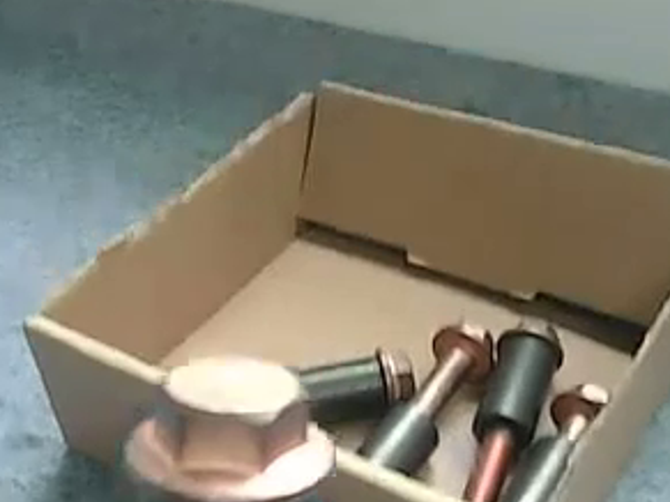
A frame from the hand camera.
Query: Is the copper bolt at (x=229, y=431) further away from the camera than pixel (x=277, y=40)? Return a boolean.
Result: False
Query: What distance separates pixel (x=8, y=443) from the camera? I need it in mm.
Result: 322
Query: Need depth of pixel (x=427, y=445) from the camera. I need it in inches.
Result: 11.4
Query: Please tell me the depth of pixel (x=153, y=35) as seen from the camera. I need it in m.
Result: 0.565
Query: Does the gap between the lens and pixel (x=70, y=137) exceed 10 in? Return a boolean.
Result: True
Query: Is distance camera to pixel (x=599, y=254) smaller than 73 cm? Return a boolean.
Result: True
